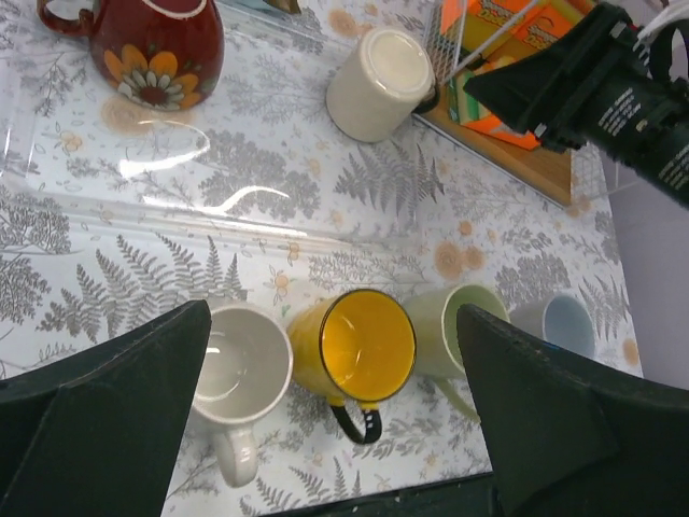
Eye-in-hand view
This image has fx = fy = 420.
pixel column 275, row 477 z distance from camera (centimeters) = 35
pixel column 68, row 18 distance to camera (centimeters) = 36
3D dist pixel column 571, row 242 to pixel column 369, row 391 (centimeters) = 45
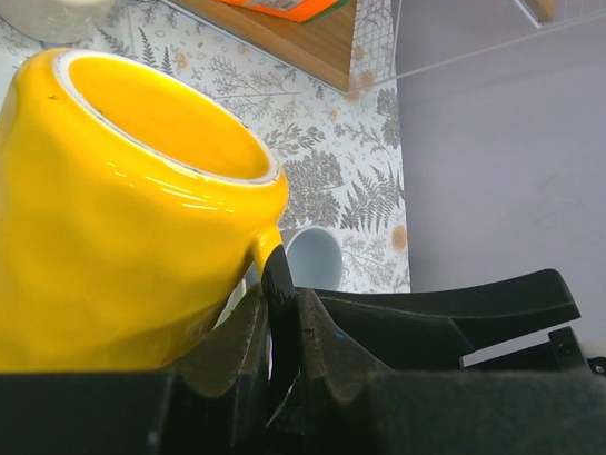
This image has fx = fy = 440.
pixel column 180, row 30 z distance from camera (centimeters) = 43
pixel column 37, row 90 distance to camera (centimeters) = 10
3D dist pixel column 282, row 366 to pixel column 512, row 244 (centimeters) = 59
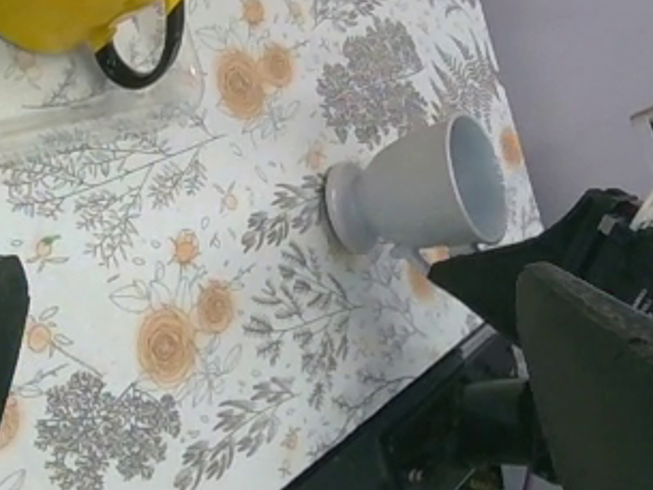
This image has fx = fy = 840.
pixel column 392, row 189 z distance from camera (centimeters) = 52
pixel column 311, row 108 distance to camera (centimeters) = 57
3D dist pixel column 525, row 206 to pixel column 311, row 108 (centimeters) = 32
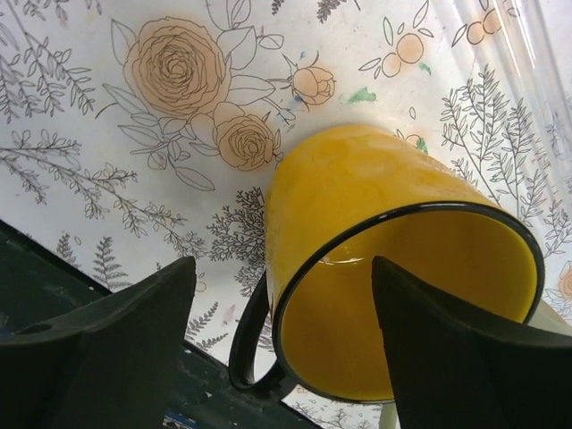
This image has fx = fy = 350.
pixel column 371, row 51 z distance from camera (centimeters) = 15
pixel column 101, row 194 distance to camera (centimeters) = 17
3D dist pixel column 101, row 194 to pixel column 173, row 210 (centimeters) = 3
